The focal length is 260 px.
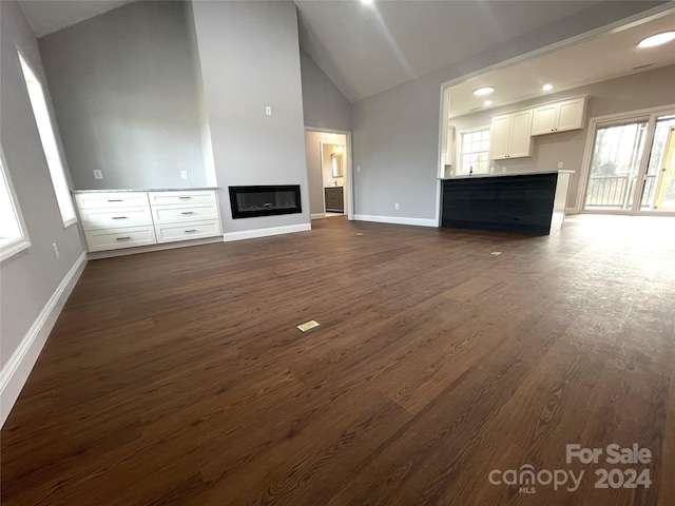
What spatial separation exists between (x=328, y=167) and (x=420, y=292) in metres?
7.84

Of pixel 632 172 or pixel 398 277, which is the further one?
pixel 632 172

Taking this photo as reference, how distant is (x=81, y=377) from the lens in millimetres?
1109

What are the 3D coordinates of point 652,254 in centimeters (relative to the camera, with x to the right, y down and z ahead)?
(314, 2, 262)

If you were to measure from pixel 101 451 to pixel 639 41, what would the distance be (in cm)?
711

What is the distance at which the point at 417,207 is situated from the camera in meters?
5.12

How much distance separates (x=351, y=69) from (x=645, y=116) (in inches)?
236

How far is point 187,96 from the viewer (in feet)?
13.5

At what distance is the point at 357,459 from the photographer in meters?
0.72

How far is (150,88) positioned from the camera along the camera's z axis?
12.5 ft

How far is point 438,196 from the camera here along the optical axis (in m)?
4.73

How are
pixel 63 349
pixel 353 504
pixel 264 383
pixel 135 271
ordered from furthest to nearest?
1. pixel 135 271
2. pixel 63 349
3. pixel 264 383
4. pixel 353 504

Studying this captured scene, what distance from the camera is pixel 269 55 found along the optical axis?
406cm

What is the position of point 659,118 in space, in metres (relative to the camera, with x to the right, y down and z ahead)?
(6.40, -2.67, 5.22)

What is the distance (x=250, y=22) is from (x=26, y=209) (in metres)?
3.84

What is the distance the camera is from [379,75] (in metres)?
4.99

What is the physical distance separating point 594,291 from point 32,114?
440 cm

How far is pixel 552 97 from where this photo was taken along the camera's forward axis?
605 cm

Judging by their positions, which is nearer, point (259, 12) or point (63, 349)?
point (63, 349)

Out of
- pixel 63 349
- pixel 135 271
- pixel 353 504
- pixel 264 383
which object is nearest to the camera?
pixel 353 504

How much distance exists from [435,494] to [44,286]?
7.49 feet

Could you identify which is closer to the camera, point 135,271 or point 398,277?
point 398,277

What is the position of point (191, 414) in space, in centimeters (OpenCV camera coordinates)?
(-50, 55, 89)
